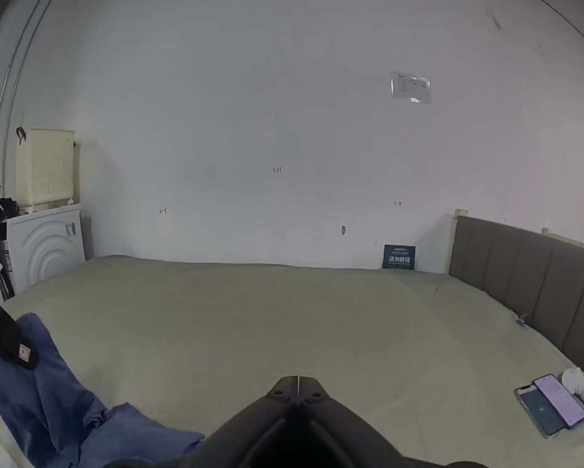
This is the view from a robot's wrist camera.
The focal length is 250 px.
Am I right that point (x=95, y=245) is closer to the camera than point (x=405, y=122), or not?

no

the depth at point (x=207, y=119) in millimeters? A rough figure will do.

1186 mm

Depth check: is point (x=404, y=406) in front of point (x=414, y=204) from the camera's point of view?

yes

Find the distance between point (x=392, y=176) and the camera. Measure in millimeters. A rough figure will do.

1157 mm

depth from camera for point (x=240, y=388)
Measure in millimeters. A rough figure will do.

383 mm

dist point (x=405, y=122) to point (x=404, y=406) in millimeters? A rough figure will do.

1230 mm

